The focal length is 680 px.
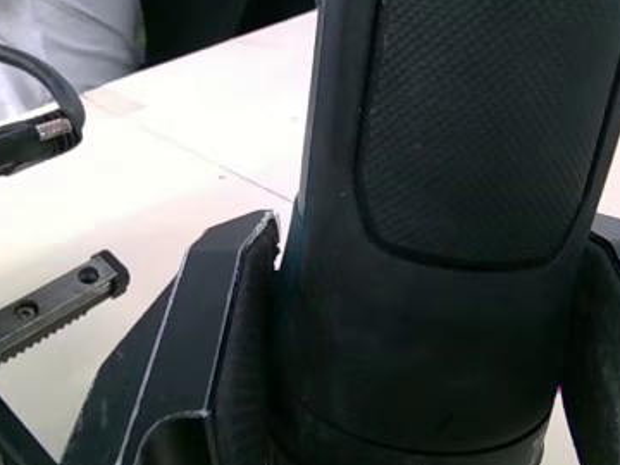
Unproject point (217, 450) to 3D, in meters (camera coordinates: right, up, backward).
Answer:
(-0.008, -0.019, -0.061)

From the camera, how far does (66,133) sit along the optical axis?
15.0 cm

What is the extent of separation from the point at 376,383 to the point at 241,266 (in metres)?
0.020

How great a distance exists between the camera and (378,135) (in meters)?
0.066

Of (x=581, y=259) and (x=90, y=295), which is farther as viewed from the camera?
(x=90, y=295)

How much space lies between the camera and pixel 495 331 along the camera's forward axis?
0.073 metres

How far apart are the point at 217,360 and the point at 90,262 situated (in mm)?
119

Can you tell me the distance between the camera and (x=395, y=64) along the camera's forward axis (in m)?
0.063

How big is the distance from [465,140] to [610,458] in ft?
0.123

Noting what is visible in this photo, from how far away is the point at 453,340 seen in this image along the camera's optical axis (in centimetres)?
7.2

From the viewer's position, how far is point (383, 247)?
70mm

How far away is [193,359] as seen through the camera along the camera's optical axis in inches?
2.52

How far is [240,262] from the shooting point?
77 mm

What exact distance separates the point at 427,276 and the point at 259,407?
0.026m

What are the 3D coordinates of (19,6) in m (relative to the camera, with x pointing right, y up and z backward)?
(-0.421, 0.329, -0.983)

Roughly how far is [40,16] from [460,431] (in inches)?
41.64

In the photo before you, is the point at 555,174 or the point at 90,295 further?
the point at 90,295

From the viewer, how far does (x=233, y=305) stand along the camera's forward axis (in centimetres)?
7.1

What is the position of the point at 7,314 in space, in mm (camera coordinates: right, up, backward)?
(-71, -19, -162)

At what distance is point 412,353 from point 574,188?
0.080 ft

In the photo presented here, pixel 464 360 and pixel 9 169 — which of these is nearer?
pixel 464 360
